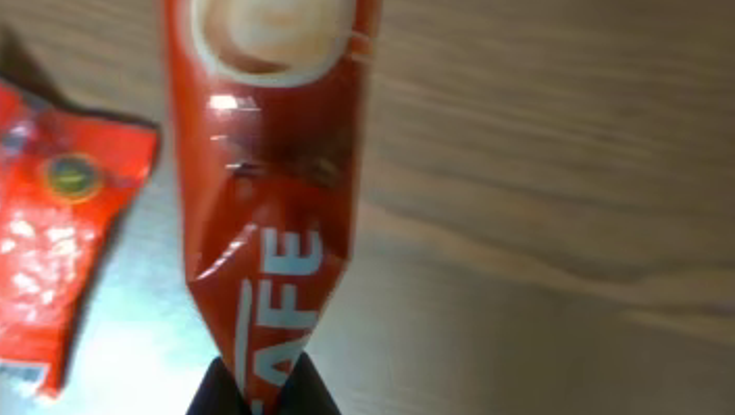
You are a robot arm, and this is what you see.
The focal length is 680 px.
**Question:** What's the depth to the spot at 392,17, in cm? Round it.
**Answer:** Depth: 35 centimeters.

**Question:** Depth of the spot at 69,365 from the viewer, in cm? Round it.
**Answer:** Maybe 37 centimeters.

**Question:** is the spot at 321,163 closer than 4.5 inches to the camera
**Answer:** Yes

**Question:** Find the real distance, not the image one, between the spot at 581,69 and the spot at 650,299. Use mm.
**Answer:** I'd say 123 millimeters.

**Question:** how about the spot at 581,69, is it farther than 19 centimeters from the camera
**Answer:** Yes

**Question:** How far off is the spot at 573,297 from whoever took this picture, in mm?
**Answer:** 378 millimeters.

